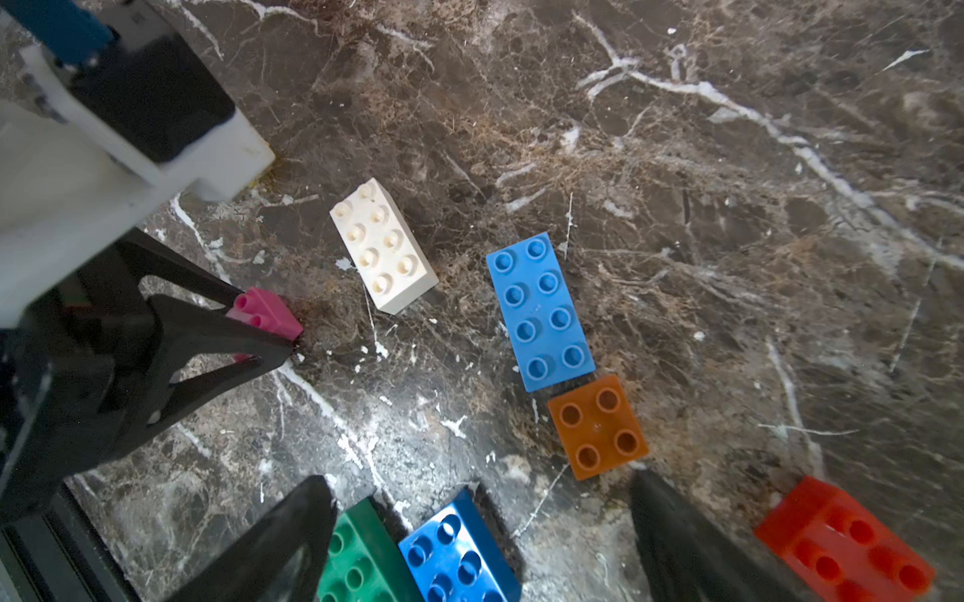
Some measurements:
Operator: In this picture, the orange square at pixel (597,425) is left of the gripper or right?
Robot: Right
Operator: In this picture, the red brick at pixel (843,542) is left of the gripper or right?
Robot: Right
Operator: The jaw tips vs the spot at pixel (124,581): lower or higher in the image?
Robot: Higher
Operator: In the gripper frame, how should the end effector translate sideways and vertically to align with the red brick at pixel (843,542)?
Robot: Right by 124 millimeters; down by 34 millimeters
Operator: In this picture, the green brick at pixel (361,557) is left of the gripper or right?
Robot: Left
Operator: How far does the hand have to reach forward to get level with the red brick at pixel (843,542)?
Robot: 8 millimeters
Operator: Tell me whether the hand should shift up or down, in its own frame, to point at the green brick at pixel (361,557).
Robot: Down
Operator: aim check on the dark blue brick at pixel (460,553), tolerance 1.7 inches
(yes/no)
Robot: No
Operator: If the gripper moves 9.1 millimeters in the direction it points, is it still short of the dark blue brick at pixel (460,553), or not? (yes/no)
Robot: Yes
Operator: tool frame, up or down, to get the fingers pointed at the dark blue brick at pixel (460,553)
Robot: Down
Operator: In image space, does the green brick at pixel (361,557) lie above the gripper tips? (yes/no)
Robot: No
